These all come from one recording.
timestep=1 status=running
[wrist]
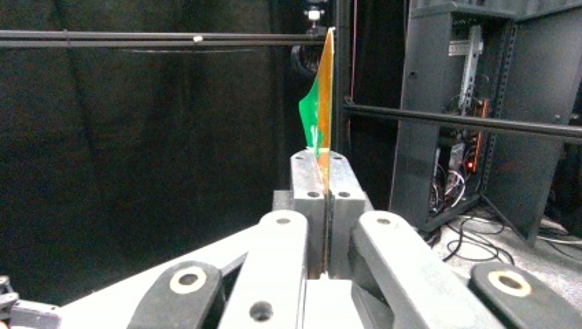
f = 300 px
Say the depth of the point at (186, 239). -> 1.24 m, roughly.
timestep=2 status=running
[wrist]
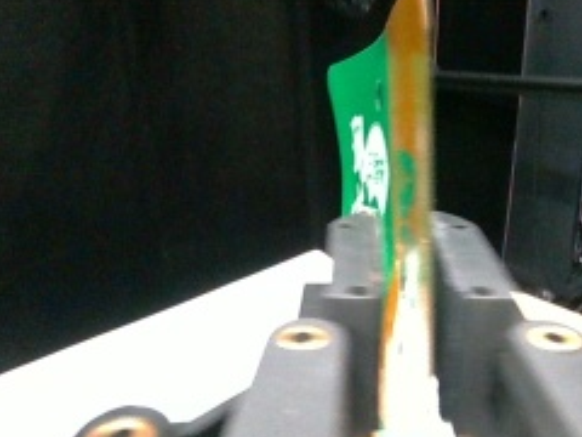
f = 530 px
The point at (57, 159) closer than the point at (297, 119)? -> Yes.
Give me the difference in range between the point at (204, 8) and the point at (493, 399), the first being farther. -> The gap is 1.07 m.
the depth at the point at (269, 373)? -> The depth is 0.07 m.
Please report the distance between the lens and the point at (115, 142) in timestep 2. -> About 1.13 m from the camera.
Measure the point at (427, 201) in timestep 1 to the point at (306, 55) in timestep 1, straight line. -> It comes to 0.92 m.
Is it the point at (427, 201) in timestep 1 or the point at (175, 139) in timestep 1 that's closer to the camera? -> Looks like the point at (175, 139) in timestep 1.
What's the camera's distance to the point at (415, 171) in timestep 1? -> Maybe 1.47 m.
